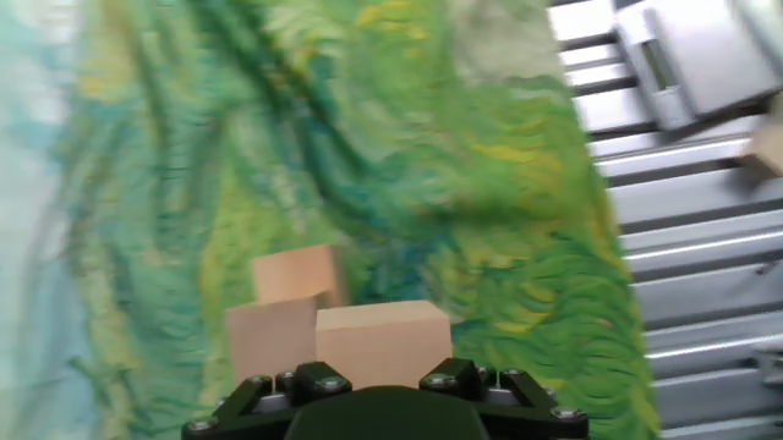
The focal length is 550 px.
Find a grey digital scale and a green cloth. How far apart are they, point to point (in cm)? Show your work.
Grey digital scale: pixel (702, 44), depth ≈ 43.5 cm
Green cloth: pixel (289, 124), depth ≈ 45.9 cm
Offset in the image plane ≈ 33.4 cm
Depth offset = 45.9 − 43.5 = 2.4 cm
Straight-line distance = √(offset in the image plane² + depth offset²) = √(33.4² + 2.4²) = 33.5 cm
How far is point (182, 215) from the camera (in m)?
0.463
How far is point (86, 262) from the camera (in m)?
0.465
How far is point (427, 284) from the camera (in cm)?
44.7
